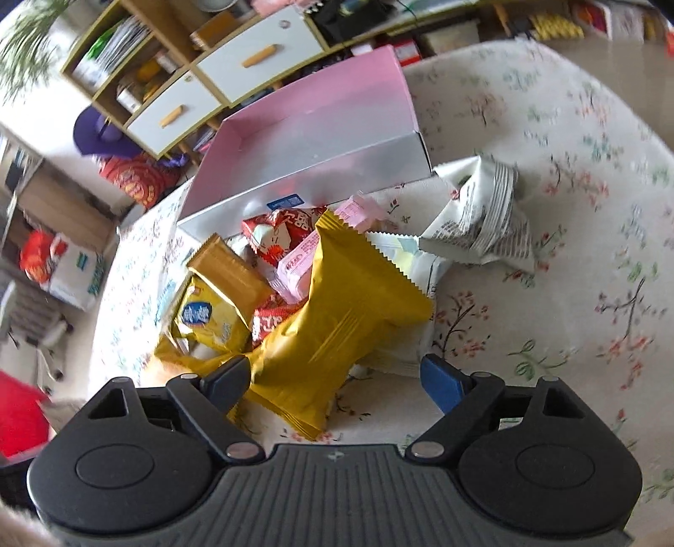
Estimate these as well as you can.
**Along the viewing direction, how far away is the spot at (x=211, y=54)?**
around 693 mm

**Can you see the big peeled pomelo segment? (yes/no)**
no

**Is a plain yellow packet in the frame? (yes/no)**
yes

